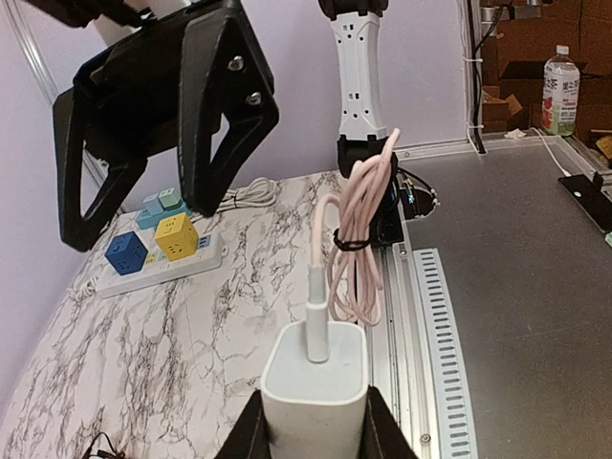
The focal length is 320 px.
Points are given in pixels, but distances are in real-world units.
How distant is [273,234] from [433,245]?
288mm

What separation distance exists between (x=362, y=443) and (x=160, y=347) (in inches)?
18.80

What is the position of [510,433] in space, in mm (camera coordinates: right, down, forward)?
(208, 208, 252)

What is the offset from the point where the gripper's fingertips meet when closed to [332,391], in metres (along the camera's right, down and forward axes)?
(0.004, -0.016, -0.022)

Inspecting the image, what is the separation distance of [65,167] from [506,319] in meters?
0.449

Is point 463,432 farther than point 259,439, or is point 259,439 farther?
point 463,432

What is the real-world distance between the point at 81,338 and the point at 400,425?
1.968 feet

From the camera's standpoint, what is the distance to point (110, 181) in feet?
0.471

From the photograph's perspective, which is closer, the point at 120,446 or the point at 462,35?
the point at 120,446

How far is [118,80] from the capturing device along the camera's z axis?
127 millimetres

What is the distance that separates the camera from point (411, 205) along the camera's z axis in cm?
55.7

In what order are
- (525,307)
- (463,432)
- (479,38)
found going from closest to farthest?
1. (463,432)
2. (525,307)
3. (479,38)

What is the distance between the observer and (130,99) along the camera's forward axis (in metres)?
0.140

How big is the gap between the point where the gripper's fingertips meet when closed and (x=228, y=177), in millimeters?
90

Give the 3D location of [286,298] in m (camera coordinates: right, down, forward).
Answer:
(-0.038, 0.094, 0.476)

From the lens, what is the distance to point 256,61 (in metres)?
0.126

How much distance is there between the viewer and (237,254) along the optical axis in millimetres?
584

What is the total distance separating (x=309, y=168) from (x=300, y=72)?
0.233 metres

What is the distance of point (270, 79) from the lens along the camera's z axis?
0.464ft

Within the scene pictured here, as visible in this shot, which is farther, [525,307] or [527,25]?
[527,25]

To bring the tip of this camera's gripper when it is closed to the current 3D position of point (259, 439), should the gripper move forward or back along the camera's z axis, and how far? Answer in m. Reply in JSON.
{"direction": "back", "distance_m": 0.020}

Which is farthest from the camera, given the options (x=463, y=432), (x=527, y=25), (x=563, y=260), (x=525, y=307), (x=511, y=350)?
(x=527, y=25)

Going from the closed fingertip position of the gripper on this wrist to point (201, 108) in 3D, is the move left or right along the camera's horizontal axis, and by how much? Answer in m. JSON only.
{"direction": "left", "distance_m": 0.040}

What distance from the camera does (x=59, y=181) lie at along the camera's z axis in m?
0.108

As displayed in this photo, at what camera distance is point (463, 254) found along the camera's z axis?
448mm

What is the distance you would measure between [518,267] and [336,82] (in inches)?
19.52

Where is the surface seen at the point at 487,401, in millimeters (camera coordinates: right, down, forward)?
(192, 181, 287)
